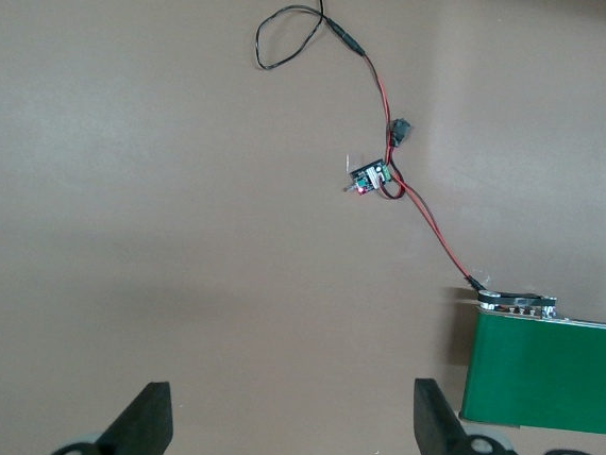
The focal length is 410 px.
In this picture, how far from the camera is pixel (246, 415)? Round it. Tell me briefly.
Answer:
Depth: 24 in.
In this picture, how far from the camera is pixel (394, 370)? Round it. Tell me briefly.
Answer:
Depth: 24 in.
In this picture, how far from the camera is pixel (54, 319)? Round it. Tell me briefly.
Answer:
Depth: 24 in.
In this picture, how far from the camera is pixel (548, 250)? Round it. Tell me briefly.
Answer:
Depth: 23 in.
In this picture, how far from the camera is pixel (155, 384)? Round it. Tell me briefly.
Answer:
Depth: 6 in.
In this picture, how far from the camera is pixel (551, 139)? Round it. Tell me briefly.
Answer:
Depth: 23 in.
